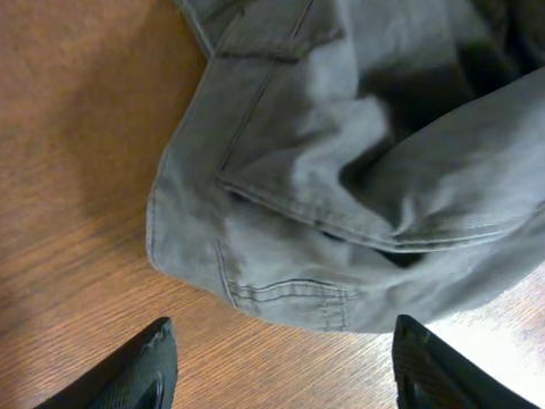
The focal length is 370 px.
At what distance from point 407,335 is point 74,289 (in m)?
0.164

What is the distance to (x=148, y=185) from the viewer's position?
194 mm

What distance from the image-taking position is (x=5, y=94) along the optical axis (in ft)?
0.576

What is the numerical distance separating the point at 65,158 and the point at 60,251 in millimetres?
45

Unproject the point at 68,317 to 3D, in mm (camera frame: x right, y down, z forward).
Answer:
(-100, 55, 184)

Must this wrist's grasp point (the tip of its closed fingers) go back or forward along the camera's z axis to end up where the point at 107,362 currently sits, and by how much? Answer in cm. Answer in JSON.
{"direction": "back", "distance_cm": 2.4}

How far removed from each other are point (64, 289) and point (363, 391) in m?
0.186

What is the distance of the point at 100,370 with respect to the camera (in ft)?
0.224

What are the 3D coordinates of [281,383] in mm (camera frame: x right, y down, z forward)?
(5, 106, 217)

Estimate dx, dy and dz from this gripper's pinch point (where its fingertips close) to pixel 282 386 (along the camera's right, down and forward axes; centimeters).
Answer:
(0.3, 7.4, 12.2)

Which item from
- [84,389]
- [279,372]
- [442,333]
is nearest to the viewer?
[84,389]

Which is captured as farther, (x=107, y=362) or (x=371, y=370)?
(x=371, y=370)

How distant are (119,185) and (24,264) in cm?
5.6

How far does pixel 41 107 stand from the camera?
18.0cm

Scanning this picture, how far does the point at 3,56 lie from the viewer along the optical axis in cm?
17.5

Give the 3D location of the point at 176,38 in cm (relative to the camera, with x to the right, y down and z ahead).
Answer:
(-5.1, -8.9, 19.8)

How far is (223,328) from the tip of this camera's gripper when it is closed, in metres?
0.120

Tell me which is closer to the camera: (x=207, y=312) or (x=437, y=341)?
(x=437, y=341)

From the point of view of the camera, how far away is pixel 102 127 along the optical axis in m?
0.188

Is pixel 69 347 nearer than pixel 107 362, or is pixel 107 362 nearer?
pixel 107 362

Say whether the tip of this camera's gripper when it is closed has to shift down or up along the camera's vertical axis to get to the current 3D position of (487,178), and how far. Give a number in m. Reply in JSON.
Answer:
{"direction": "up", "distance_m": 0.045}

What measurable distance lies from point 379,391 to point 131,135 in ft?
0.712

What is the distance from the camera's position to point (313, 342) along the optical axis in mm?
223

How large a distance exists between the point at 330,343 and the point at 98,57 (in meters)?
0.205

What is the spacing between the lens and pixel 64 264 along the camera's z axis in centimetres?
18.3

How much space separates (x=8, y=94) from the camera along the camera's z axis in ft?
0.577

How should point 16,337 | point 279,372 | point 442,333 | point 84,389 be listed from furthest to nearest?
1. point 442,333
2. point 279,372
3. point 16,337
4. point 84,389
